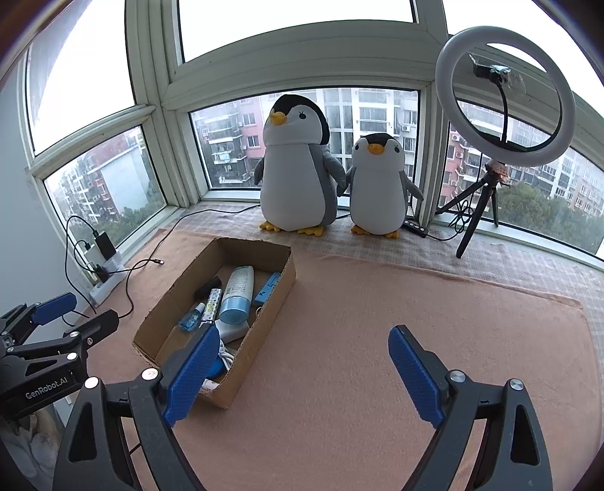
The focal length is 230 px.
estimated depth of the point at [325, 317]:
349 mm.
the open cardboard box at pixel [264, 320] z-depth:
307 mm.
the blue cap at pixel [235, 311] distance to camera:
301 mm.
